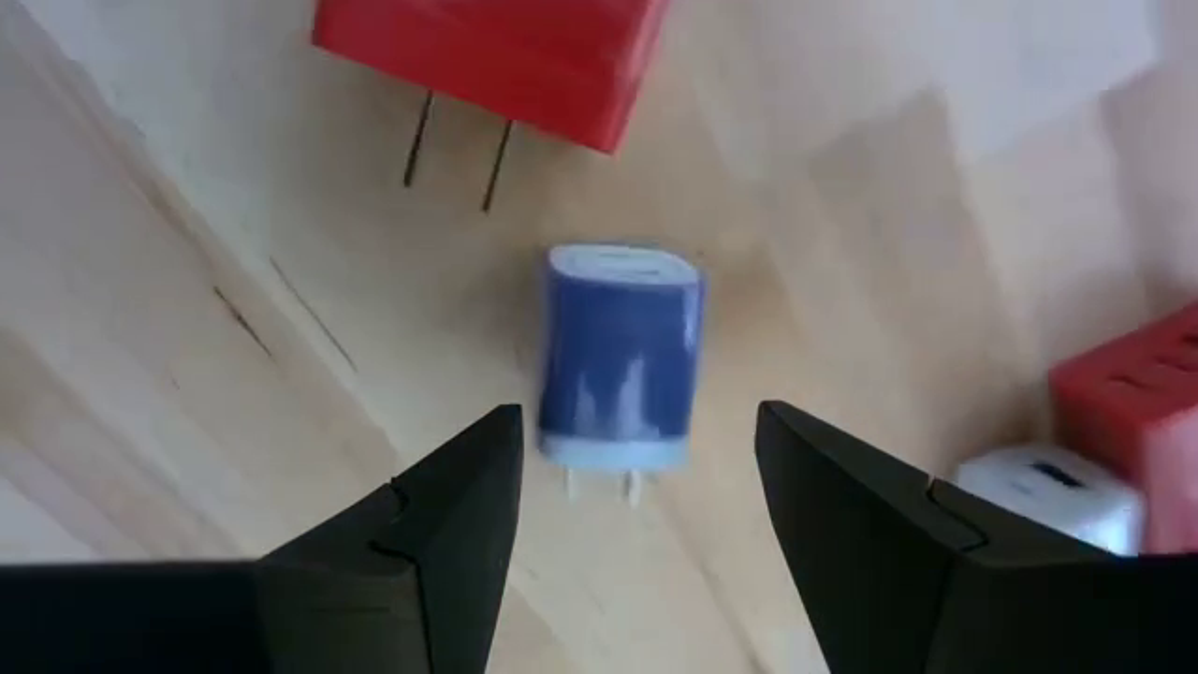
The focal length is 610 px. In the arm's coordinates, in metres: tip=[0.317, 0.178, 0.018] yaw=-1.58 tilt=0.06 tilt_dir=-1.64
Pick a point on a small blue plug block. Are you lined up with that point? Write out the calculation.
Small blue plug block: at (622, 352)
Spot straight below the gripper: (655, 437)
Offset right in the image ~ -0.006 m
Offset up in the image ~ 0.017 m
Image right, in the arm's axes = (cos(yaw), sin(yaw)) = (cos(-1.58), sin(-1.58)) = (-0.009, -1.000)
Image up, in the arm's axes = (-sin(yaw), cos(yaw)) = (1.000, -0.009)
Move = offset right * image right + offset up * image up = -0.006 * (-0.009, -1.000) + 0.017 * (1.000, -0.009) = (0.017, 0.006) m
Target = tip + move = (0.317, 0.178) + (0.017, 0.006) = (0.334, 0.184) m
Distance to move = sqrt(0.017**2 + 0.006**2) = 0.018 m
Lined up (within 0.02 m)? 0.018 < 0.02, so yes
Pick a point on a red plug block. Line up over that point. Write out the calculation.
Red plug block: at (491, 68)
Spot straight below the gripper: (655, 437)
Offset right in the image ~ -0.026 m
Offset up in the image ~ 0.060 m
Image right, in the arm's axes = (cos(yaw), sin(yaw)) = (cos(-1.58), sin(-1.58)) = (-0.009, -1.000)
Image up, in the arm's axes = (-sin(yaw), cos(yaw)) = (1.000, -0.009)
Move = offset right * image right + offset up * image up = -0.026 * (-0.009, -1.000) + 0.060 * (1.000, -0.009) = (0.060, 0.025) m
Target = tip + move = (0.317, 0.178) + (0.060, 0.025) = (0.377, 0.203) m
Distance to move = sqrt(0.060**2 + 0.025**2) = 0.065 m
Already lined up (within 0.02 m)? 0.065 >= 0.02, so no
